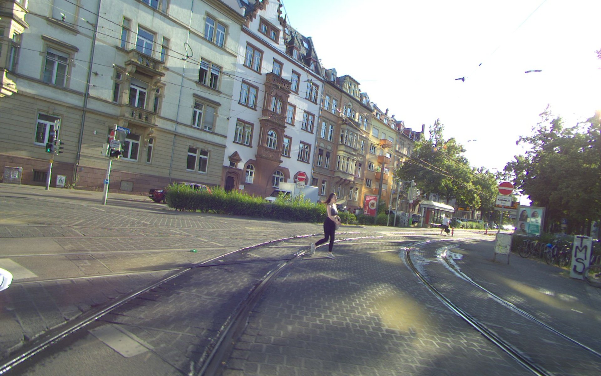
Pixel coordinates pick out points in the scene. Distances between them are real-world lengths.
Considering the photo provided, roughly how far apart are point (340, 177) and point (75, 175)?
103ft

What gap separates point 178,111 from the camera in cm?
2650

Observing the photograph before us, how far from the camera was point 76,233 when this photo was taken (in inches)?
287

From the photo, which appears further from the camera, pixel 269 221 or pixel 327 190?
pixel 327 190

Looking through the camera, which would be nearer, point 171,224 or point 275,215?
point 171,224

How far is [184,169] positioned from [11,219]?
66.0 feet

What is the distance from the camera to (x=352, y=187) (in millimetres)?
49855

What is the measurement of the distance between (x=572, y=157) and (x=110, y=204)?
105ft

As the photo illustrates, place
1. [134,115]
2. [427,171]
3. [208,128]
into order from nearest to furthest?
[134,115], [208,128], [427,171]

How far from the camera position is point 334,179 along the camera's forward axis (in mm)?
45025

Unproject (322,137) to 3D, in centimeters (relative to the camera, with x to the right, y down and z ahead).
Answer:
(288, -780, 4268)

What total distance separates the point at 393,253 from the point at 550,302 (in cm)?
513

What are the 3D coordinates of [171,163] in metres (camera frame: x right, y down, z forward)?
(-11.19, -2.71, 26.56)

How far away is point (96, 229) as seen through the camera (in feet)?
27.1

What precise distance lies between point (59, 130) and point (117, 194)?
540 cm

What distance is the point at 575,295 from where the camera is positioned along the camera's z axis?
351 inches

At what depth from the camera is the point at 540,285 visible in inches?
382

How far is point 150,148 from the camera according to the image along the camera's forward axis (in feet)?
92.7

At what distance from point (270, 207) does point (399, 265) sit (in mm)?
10841

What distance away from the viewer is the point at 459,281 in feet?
26.8

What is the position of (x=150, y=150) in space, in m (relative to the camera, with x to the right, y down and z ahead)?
(-13.98, -4.06, 28.49)

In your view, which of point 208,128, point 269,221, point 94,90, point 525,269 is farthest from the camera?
point 208,128

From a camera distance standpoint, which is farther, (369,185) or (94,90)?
(369,185)
